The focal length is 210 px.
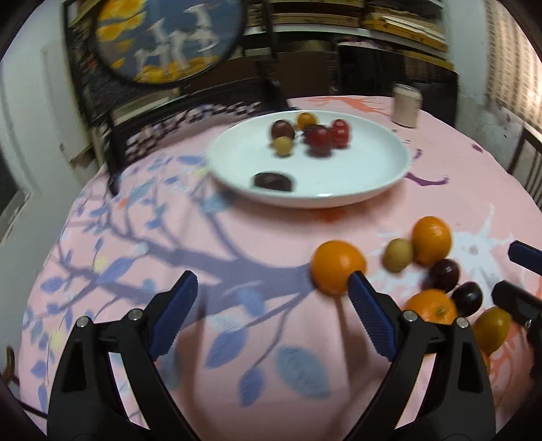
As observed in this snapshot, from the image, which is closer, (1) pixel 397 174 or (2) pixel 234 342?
(2) pixel 234 342

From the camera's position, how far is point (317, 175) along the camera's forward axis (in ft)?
0.76

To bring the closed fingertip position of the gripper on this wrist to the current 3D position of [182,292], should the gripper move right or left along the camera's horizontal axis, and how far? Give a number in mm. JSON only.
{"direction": "left", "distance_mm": 46}

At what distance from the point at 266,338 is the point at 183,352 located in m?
0.06

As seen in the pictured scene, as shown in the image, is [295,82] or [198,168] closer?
[198,168]

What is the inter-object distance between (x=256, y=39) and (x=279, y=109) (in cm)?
86.1

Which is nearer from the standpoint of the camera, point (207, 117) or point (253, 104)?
point (207, 117)

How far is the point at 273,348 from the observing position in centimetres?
11.3

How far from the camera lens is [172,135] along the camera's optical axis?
352mm

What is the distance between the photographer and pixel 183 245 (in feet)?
0.60

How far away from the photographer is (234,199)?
0.723 feet

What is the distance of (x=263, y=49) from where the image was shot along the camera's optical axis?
860 millimetres

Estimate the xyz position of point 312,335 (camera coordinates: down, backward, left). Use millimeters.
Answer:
(78, -117, -27)

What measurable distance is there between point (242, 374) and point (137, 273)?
0.13m

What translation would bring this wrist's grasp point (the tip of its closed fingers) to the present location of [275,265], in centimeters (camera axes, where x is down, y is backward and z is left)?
(0.4, -2.9, -0.4)

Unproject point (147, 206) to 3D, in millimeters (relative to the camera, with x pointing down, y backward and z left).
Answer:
(-11, -235, 160)

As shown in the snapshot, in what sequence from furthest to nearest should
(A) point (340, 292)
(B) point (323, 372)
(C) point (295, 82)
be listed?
1. (C) point (295, 82)
2. (A) point (340, 292)
3. (B) point (323, 372)

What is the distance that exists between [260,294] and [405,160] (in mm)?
204

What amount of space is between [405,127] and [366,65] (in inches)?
94.88

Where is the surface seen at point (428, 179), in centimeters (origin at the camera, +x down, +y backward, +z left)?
(-4.8, -21.9, -21.1)

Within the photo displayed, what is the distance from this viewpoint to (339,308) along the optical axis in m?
0.13

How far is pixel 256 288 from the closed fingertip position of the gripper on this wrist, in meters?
0.03

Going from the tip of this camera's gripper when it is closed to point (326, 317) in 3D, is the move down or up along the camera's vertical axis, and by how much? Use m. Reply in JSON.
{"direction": "down", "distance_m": 0.034}

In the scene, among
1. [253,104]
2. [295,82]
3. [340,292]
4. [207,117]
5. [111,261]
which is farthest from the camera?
[295,82]

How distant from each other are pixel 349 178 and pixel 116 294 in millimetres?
272

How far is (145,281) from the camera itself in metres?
0.16

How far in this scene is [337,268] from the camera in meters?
0.13
